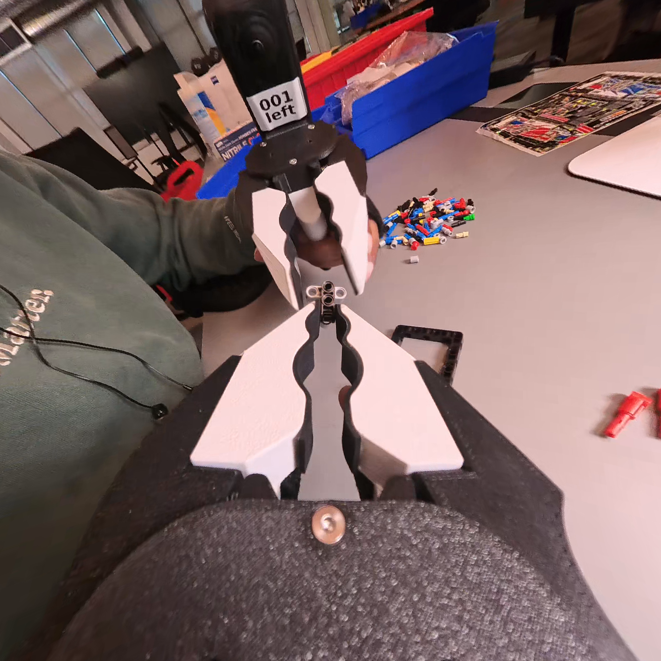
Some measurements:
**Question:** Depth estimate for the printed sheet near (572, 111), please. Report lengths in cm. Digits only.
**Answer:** 39.5

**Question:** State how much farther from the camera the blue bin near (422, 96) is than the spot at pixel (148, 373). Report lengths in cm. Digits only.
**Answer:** 26.4

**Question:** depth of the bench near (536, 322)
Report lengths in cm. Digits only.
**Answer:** 21.3

